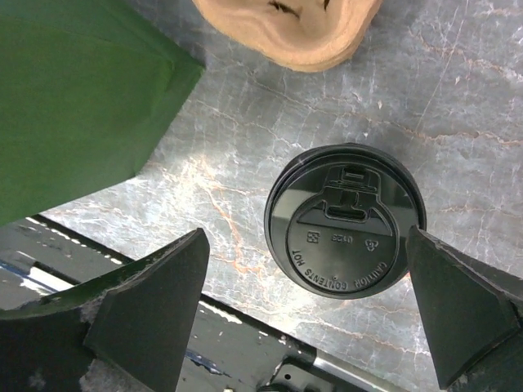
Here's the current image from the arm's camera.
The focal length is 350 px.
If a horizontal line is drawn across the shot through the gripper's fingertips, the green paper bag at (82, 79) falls above it.
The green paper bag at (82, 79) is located 12.4 centimetres from the end effector's fingertips.
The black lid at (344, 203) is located 4.0 centimetres from the end effector's fingertips.
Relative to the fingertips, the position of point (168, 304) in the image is lower.
